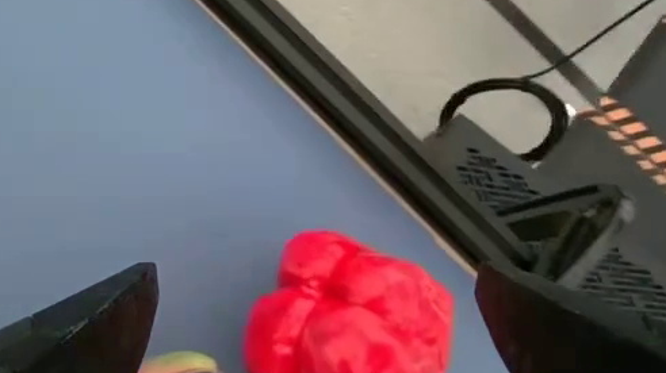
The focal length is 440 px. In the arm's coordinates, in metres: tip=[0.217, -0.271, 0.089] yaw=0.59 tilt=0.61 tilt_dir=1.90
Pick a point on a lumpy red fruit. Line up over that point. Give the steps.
Lumpy red fruit: at (353, 330)
Going straight down, the gripper lands at: (283, 284)
Gap right in the picture ≈ 0.019 m
Gap up in the picture ≈ -0.014 m
Picture right, in the arm's axes = (cos(yaw), sin(yaw)) = (cos(0.59), sin(0.59)) = (0.831, 0.556)
Picture up, in the arm's axes = (-sin(yaw), cos(yaw)) = (-0.556, 0.831)
Move = gap right × picture right + gap up × picture up = 0.019 × (0.831, 0.556) + (-0.014) × (-0.556, 0.831) = (0.024, -0.001) m
Target = tip + move = (0.217, -0.271) + (0.024, -0.001) = (0.241, -0.272) m
Length of the move = √(0.024² + (-0.001)²) = 0.024 m
Lined up before the move (within 0.02 m)? 0.024 ≥ 0.02, so no
